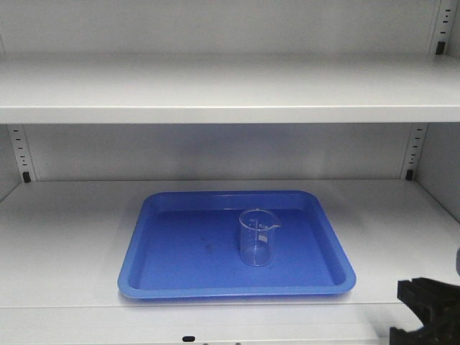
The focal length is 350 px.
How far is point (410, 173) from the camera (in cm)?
80.9
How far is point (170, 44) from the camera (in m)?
0.694
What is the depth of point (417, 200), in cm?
73.7
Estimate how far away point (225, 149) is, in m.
0.793
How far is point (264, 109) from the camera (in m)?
0.376
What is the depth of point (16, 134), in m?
0.749
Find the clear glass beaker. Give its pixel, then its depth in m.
(255, 245), 0.586 m
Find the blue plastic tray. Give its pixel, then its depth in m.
(180, 246), 0.597 m
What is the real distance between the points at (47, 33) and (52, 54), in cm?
3.8
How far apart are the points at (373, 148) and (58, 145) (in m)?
0.703
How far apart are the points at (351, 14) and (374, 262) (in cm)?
46.2
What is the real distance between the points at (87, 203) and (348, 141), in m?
0.575
